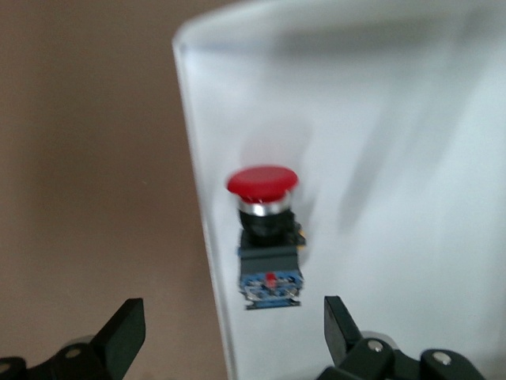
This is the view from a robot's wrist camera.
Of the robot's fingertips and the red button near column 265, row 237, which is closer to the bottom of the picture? The robot's fingertips are closer to the bottom edge than the red button near column 265, row 237.
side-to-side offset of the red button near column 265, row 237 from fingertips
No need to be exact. Approximately 2 cm right.
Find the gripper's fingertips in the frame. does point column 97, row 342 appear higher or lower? Point column 97, row 342 is lower in the frame.
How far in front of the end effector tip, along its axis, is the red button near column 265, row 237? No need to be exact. That'd be 9 cm.
